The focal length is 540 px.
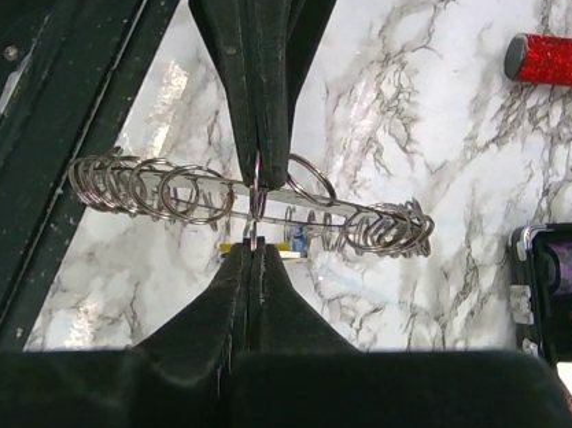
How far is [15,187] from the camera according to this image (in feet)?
1.378

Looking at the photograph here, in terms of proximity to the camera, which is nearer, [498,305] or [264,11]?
[264,11]

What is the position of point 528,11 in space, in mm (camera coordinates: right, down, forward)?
(216, -180, 468)

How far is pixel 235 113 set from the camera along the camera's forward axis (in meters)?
0.140

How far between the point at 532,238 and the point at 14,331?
400 mm

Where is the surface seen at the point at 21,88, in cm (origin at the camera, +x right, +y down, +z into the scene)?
(-21.4, -10.2, 42.5)

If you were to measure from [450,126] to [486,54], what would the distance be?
2.94 inches

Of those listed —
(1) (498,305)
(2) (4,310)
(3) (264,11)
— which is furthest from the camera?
(1) (498,305)

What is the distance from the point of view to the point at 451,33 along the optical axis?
461mm

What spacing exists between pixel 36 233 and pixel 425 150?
12.64 inches

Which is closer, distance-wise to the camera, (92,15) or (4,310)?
(4,310)

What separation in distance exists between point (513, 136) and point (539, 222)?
75 mm

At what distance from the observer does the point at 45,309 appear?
412 mm

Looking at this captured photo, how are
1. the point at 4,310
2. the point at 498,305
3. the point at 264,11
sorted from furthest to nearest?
the point at 498,305
the point at 4,310
the point at 264,11

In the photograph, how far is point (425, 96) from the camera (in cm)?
45.3

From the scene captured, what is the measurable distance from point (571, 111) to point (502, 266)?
150 millimetres

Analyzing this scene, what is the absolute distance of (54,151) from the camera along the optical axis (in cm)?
42.6

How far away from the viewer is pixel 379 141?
445mm

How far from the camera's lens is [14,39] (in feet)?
1.405

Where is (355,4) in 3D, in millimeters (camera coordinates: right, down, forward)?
(61, -181, 457)

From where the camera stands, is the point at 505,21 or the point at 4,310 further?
the point at 505,21

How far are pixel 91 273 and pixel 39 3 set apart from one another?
228 millimetres

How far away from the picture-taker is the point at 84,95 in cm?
43.2
